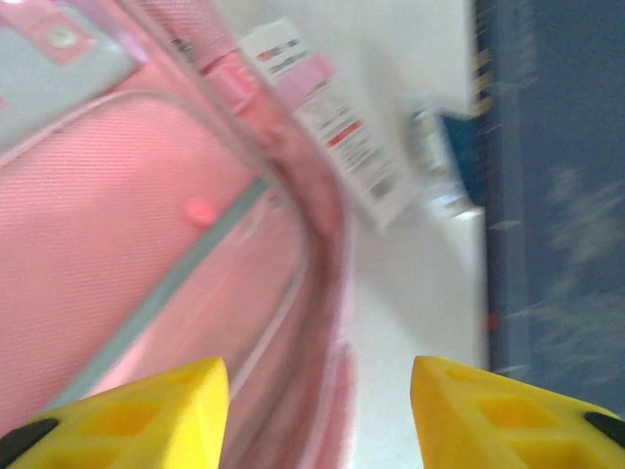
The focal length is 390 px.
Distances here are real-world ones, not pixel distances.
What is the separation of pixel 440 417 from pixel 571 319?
0.093 metres

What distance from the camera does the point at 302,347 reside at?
9.22 inches

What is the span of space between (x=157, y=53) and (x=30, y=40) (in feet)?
0.209

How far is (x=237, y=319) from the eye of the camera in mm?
220

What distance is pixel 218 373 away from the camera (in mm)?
86

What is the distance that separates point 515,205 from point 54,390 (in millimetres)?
202

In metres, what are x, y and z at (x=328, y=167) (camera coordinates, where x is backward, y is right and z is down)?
(-0.271, 0.011, -0.047)

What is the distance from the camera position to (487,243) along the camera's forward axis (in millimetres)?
141

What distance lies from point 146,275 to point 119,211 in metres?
0.037

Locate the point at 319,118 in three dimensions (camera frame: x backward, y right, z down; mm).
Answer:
(-357, 6, -107)

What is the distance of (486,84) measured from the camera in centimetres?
14.4

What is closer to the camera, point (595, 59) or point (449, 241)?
point (595, 59)

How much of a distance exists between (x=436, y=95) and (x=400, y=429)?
374mm

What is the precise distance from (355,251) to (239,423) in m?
0.180

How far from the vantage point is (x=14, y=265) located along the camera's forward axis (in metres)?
0.173

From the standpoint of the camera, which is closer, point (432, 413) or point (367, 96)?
point (432, 413)

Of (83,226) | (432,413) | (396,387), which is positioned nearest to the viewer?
(432,413)

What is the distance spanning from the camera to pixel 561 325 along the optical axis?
0.136 m

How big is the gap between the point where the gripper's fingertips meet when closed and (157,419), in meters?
0.041

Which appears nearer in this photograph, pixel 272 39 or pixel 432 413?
pixel 432 413

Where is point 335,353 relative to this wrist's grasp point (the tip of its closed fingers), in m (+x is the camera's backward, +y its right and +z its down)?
(-0.143, 0.012, 0.038)

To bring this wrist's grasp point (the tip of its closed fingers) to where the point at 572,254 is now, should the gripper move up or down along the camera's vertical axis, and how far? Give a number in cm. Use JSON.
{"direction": "up", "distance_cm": 2.7}

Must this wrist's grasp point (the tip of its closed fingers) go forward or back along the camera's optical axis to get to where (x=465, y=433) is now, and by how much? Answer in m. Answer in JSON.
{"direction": "back", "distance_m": 0.032}

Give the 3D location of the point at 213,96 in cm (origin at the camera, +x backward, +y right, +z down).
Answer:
(-25.4, -6.6, -9.1)

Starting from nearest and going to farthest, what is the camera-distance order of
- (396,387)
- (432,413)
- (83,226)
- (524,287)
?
(432,413) < (524,287) < (83,226) < (396,387)

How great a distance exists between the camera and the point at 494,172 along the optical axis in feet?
0.465

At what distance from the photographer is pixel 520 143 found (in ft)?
0.467
